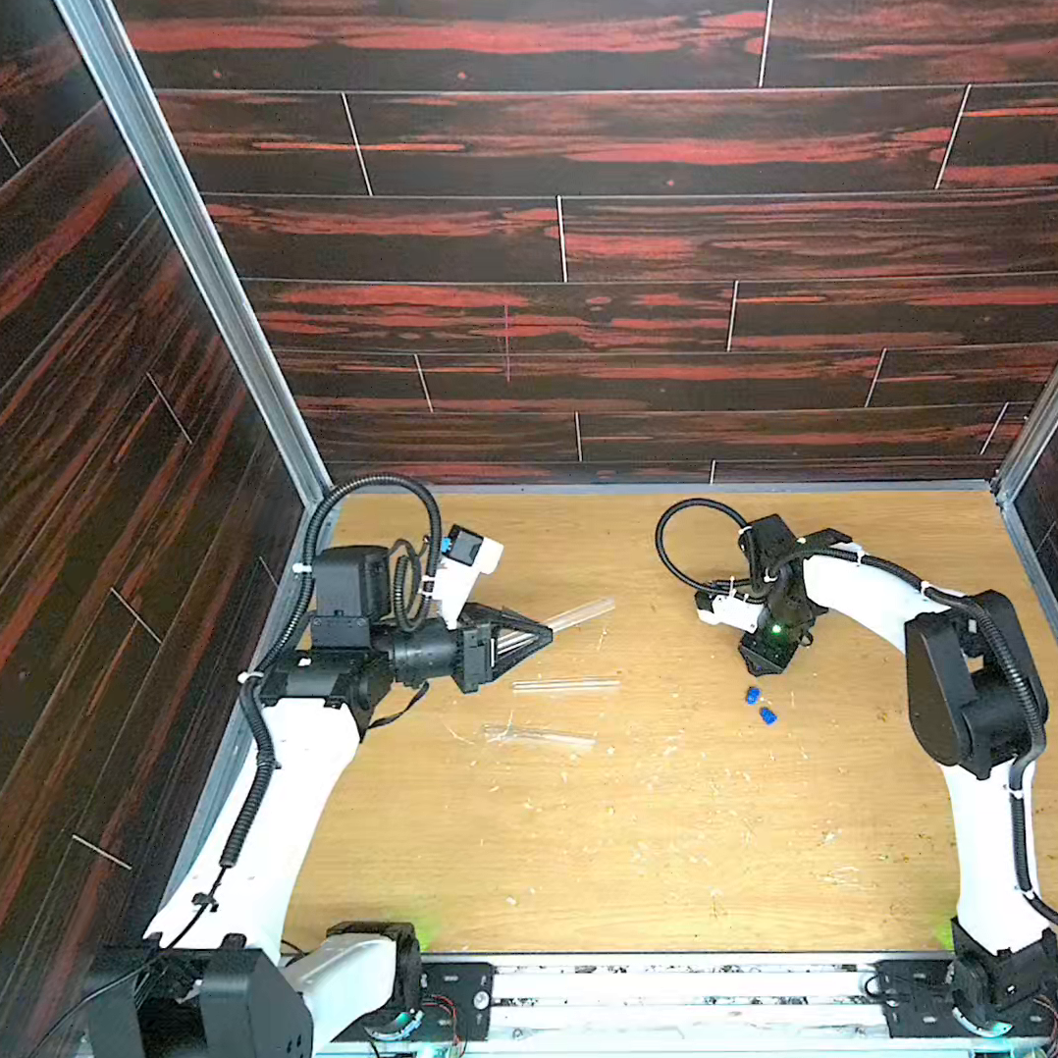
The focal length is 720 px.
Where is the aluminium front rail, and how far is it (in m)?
(597, 1018), 0.751 m
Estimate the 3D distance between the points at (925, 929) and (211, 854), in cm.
72.3
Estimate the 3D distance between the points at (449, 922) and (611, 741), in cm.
27.8
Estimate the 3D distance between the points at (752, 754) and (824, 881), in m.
0.168
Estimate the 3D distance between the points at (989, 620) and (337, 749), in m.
0.519
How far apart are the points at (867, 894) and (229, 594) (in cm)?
90.5
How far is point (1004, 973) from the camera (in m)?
0.636
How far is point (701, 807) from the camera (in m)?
0.880
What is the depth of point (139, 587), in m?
0.815
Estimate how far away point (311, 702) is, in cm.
53.1
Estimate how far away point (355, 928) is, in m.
0.671
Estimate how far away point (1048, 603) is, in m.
1.126
